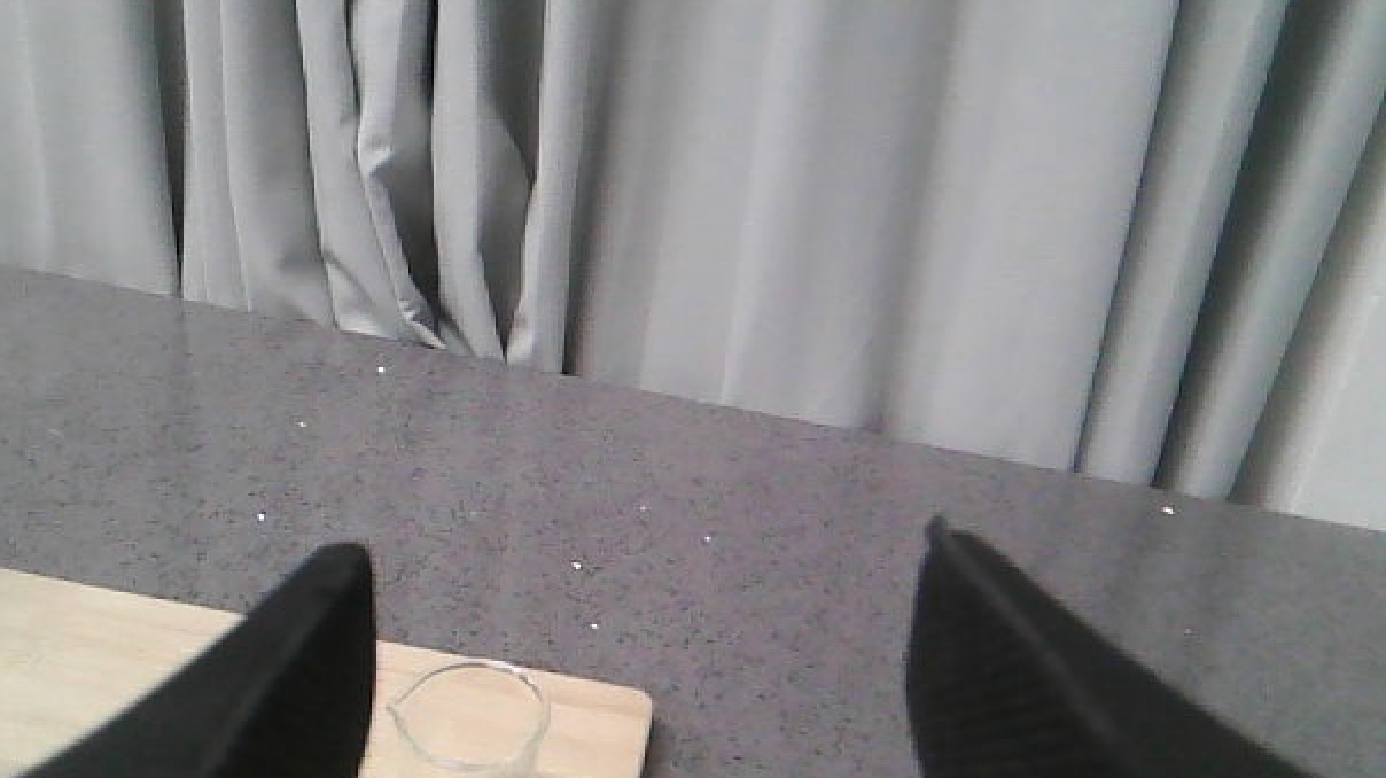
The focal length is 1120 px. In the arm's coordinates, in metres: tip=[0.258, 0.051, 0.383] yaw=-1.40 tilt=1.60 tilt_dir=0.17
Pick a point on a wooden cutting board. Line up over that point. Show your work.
Wooden cutting board: at (26, 657)
Spot straight below the gripper: below the image
Offset right in the image ≈ -0.228 m
Offset up in the image ≈ 0.277 m
Image right, in the arm's axes = (cos(yaw), sin(yaw)) = (cos(-1.40), sin(-1.40)) = (0.170, -0.985)
Image up, in the arm's axes = (-sin(yaw), cos(yaw)) = (0.985, 0.170)
Move = offset right × image right + offset up × image up = -0.228 × (0.170, -0.985) + 0.277 × (0.985, 0.170) = (0.234, 0.272) m
Target = tip + move = (0.258, 0.051) + (0.234, 0.272) = (0.492, 0.323) m
Length of the move = √(0.234² + 0.272²) = 0.359 m
Lined up already (within 0.02 m)? 0.359 ≥ 0.02, so no
